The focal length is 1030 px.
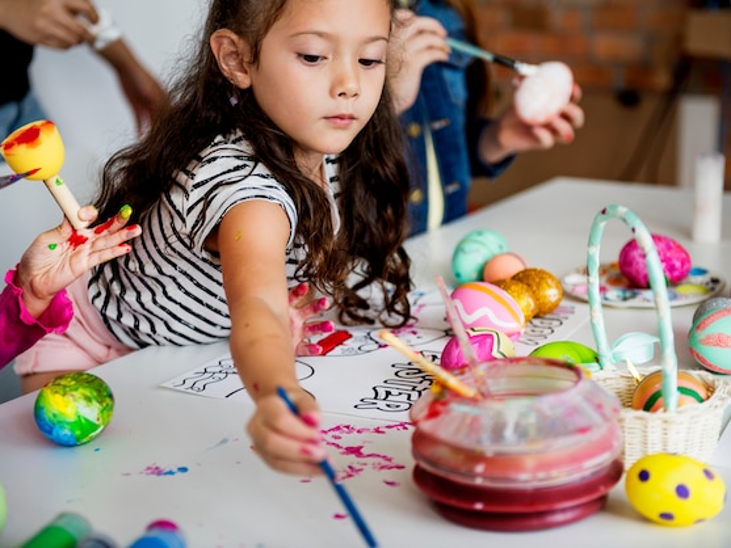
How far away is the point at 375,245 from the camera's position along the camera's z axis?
55.6 inches

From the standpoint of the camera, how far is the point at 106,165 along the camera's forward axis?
1342 millimetres

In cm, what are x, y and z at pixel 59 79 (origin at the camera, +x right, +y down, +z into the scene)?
(-84, -53, 281)

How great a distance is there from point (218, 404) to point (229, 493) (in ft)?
0.70

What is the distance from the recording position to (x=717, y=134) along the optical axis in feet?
11.2

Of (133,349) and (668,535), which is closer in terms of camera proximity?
(668,535)

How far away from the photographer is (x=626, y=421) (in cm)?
85

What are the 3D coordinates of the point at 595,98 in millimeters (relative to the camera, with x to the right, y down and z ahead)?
(817, -623, 3659)

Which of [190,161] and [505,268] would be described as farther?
[505,268]

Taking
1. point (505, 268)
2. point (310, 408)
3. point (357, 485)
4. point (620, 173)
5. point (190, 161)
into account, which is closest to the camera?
point (310, 408)

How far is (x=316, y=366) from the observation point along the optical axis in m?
1.18

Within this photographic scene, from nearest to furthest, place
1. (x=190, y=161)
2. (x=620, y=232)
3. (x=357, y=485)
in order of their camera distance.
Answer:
(x=357, y=485)
(x=190, y=161)
(x=620, y=232)

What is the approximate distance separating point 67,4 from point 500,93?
220 centimetres

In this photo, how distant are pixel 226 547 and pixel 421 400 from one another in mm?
193

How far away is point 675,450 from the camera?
2.82 feet

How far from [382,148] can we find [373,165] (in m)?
0.03

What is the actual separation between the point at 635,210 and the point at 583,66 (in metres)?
1.93

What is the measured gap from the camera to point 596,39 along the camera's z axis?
360 centimetres

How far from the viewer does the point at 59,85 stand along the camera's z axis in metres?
2.81

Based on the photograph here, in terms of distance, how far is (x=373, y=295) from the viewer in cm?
147

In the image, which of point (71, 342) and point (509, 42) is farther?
point (509, 42)

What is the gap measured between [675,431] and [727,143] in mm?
2808

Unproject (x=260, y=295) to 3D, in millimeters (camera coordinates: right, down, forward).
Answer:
(-96, 20, 943)
